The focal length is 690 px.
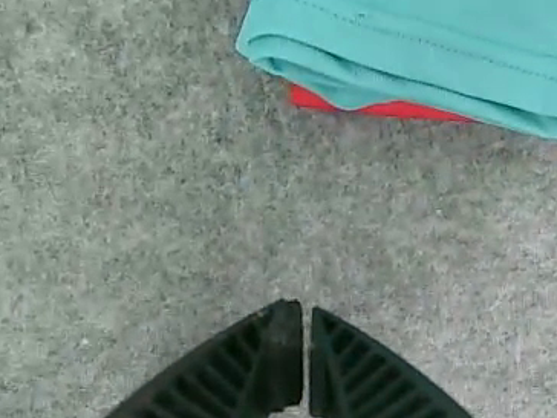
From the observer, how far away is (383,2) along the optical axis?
0.652 ft

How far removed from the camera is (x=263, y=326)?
12.7cm

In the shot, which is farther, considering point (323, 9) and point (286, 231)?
point (286, 231)

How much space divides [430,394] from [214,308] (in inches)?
6.29

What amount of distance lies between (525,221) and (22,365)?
7.57 inches

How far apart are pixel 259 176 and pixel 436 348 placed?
0.313 ft

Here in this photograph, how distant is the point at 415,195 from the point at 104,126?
11.3cm

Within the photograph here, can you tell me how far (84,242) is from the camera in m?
0.252

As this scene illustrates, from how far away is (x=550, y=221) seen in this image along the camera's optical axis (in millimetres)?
256

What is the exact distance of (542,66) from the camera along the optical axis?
0.205 metres

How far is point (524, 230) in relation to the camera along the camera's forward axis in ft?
0.841

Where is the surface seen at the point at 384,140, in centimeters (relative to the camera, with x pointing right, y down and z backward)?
(3.9, -2.5, -24.9)

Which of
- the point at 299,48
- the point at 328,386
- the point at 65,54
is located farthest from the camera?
the point at 65,54

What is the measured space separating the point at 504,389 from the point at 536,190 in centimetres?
8.0

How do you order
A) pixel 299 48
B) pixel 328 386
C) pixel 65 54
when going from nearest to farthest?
pixel 328 386 < pixel 299 48 < pixel 65 54

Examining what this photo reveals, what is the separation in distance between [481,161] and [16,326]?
0.585 feet

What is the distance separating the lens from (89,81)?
0.243 metres

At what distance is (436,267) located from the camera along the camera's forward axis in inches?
10.14

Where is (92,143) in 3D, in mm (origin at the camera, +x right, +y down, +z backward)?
(-64, -23, -247)

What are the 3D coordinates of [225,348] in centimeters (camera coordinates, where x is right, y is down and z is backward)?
(-0.9, 2.4, -11.9)

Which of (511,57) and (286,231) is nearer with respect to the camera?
(511,57)

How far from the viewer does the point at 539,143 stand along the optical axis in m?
0.251

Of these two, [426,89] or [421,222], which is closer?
[426,89]
